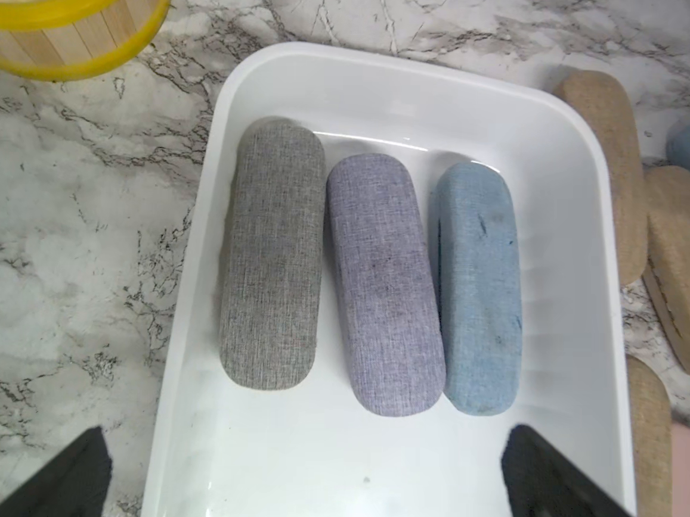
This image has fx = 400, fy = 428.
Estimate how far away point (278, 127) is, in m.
0.263
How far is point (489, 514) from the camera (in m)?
0.260
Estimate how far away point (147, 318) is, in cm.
26.0
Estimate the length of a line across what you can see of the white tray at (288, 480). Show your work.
True size: about 24.6 cm
Edges: (176, 307), (619, 307)
Apparent size = 619 - 176 = 443 px
